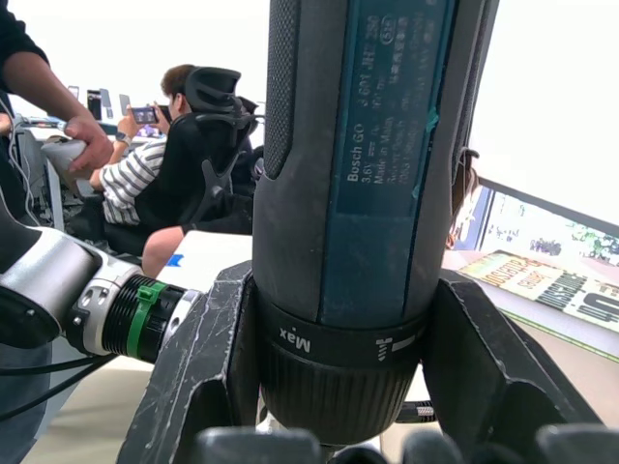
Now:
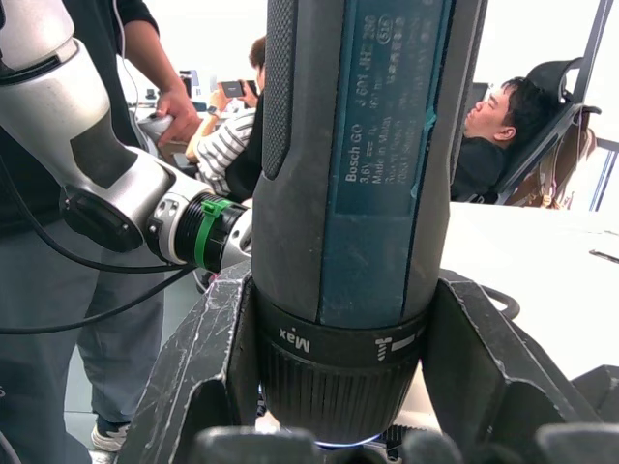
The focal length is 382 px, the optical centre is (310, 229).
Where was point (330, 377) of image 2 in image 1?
on the gripper
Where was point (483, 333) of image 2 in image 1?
on the gripper
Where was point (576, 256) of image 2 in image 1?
hidden
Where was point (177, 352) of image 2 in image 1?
on the gripper
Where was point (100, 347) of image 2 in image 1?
out of view
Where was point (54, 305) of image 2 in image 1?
out of view
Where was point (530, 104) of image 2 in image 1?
hidden
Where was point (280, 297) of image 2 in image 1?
on the gripper
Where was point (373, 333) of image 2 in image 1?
on the gripper
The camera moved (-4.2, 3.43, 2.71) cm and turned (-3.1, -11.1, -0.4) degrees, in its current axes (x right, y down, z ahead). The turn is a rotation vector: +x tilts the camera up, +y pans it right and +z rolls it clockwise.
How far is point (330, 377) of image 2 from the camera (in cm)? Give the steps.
In image 1: it moves with the camera, so can't triangulate
Depth ≈ 7.2 cm
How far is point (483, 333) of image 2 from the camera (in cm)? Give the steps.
In image 1: it moves with the camera, so can't triangulate
Depth ≈ 6.2 cm
